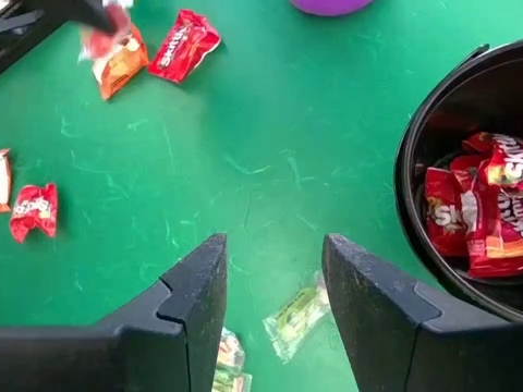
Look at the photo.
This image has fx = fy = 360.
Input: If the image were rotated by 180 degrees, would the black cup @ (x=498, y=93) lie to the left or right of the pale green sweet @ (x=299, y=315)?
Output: Left.
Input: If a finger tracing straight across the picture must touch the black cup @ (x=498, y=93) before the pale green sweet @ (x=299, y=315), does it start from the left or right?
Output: Right.
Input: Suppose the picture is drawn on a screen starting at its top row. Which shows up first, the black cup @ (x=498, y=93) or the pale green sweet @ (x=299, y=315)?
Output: The black cup.
